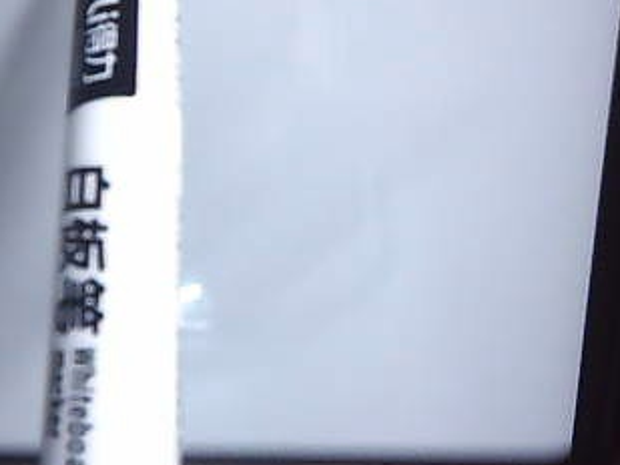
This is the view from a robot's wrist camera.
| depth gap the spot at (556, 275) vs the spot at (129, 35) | 17 cm |
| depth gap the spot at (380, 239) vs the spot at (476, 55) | 5 cm |
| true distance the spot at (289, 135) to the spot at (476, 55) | 5 cm |
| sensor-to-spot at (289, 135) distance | 24 cm |
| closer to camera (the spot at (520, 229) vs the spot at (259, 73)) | The spot at (259, 73) |
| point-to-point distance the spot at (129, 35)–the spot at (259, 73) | 10 cm |
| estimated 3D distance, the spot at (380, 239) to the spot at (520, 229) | 4 cm |
